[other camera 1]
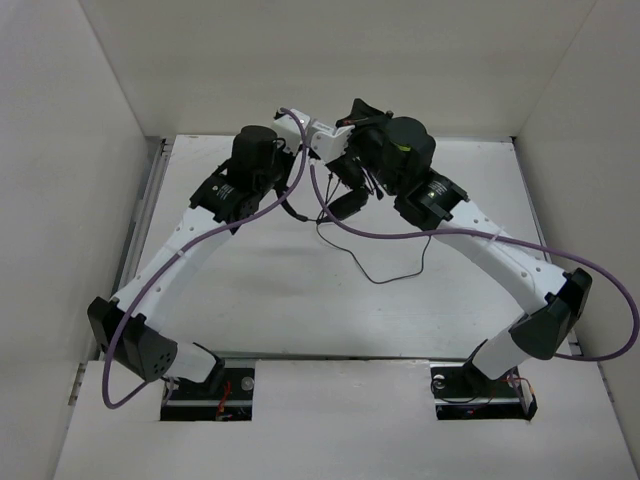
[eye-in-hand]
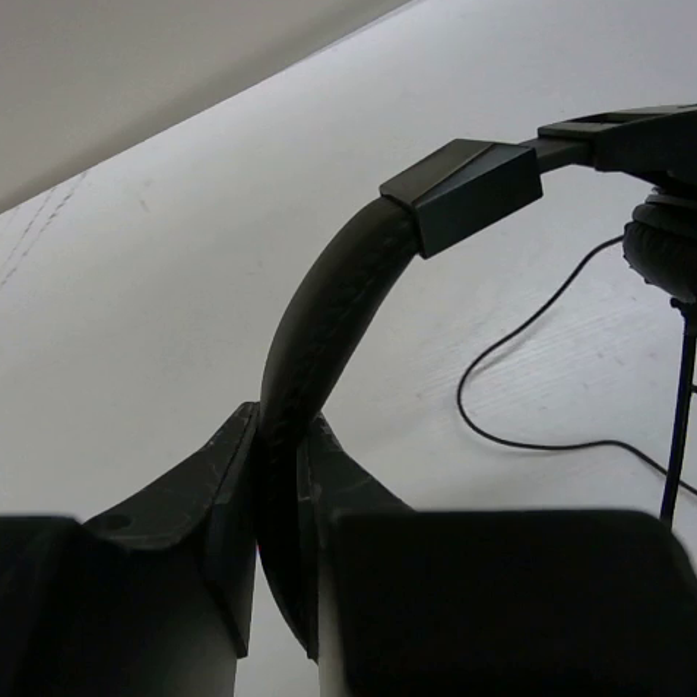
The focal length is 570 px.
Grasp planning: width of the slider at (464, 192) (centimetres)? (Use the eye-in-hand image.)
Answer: 2.4
